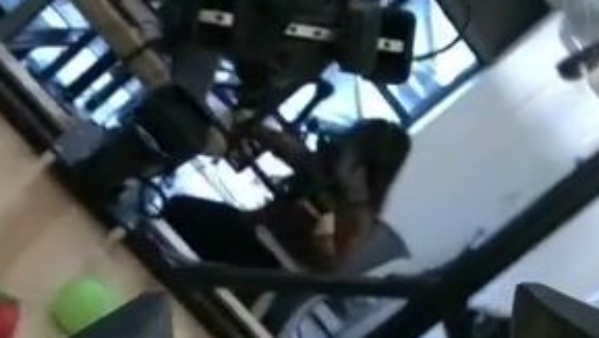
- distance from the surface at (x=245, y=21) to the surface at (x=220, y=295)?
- approx 46.0 cm
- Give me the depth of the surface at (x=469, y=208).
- Roughly 488.1 cm.
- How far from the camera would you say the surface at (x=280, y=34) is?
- Close to 53.9 cm.
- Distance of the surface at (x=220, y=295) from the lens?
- The depth is 88.8 cm.
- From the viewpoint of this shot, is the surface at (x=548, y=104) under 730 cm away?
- Yes
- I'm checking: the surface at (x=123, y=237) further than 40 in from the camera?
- No
